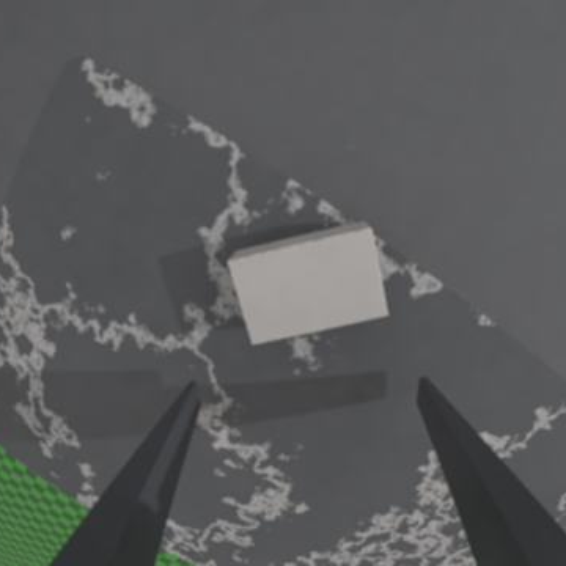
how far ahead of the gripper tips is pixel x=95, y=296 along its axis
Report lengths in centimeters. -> 1.5 cm.
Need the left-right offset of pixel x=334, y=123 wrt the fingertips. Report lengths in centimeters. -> Right by 1.0 cm.
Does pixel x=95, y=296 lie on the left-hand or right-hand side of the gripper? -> Left.
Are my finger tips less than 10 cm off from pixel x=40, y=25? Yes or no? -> No.
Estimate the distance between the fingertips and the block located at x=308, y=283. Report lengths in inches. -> 2.2 in.
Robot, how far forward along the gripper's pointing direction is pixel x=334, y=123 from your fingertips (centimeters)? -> 1.4 cm.
